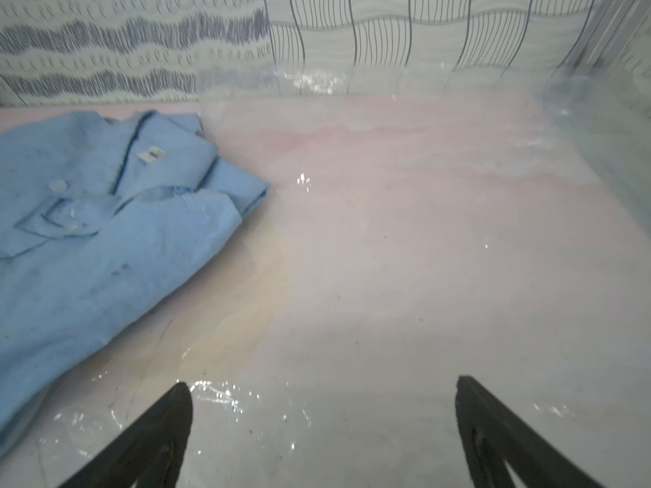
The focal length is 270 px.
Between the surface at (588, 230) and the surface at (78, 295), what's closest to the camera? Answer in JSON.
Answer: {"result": "surface at (78, 295)"}
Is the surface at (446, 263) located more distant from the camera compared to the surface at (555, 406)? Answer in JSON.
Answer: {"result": true}
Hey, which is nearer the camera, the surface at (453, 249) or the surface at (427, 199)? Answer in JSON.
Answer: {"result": "surface at (453, 249)"}
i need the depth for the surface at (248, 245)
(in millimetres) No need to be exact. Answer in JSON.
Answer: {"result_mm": 221}
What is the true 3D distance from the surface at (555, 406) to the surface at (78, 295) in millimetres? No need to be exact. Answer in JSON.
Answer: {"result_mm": 269}
